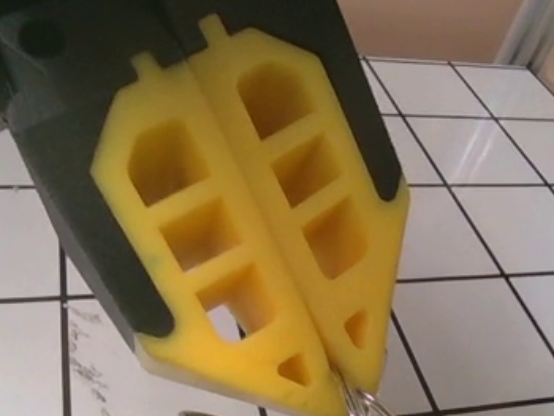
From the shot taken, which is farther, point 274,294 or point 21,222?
point 21,222

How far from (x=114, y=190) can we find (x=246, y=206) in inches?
0.76

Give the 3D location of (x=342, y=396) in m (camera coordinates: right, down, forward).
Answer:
(0.011, 0.030, 0.099)

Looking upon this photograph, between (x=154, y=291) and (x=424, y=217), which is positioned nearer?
(x=154, y=291)

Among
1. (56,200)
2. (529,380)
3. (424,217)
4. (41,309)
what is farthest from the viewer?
(424,217)

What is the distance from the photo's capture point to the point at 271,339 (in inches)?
3.70

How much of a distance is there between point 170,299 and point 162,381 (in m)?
0.252

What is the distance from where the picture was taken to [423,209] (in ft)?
1.601

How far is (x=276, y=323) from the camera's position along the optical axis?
0.094 m

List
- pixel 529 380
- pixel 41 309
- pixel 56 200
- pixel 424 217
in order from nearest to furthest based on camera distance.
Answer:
pixel 56 200, pixel 41 309, pixel 529 380, pixel 424 217

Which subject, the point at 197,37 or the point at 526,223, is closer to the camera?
the point at 197,37

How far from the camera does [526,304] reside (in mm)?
430

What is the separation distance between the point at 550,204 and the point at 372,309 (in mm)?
475

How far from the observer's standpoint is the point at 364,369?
0.100 meters

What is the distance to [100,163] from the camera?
0.086 m

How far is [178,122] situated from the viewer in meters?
0.091

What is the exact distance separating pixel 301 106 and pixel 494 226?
1.382 ft

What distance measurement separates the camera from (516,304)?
428 millimetres

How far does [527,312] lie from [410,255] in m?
0.087

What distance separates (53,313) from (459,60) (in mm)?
593

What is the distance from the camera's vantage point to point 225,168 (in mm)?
92

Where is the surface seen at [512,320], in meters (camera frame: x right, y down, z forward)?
(0.156, 0.075, 0.415)

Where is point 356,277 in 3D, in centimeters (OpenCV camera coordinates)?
(1.3, 1.1, 10.0)
